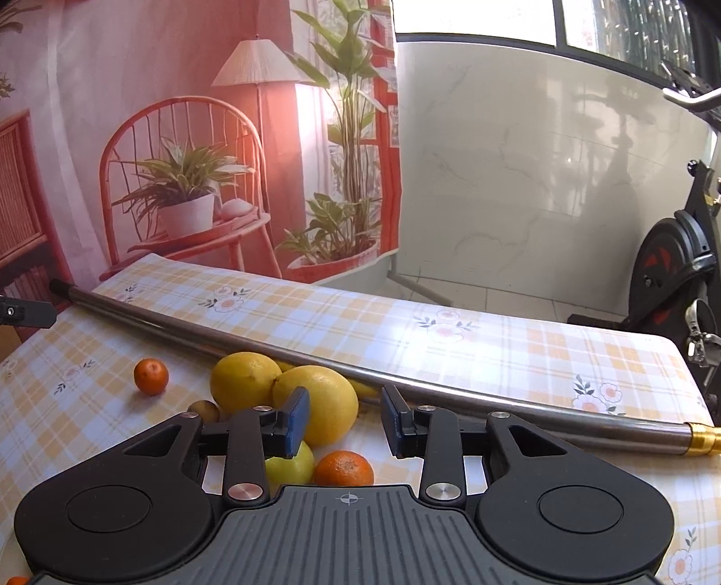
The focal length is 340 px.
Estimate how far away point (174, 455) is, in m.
0.065
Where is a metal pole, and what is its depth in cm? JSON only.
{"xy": [586, 429], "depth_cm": 19.6}
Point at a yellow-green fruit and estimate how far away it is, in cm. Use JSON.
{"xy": [334, 401], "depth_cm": 22.0}
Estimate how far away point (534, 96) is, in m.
0.854
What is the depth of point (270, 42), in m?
0.612
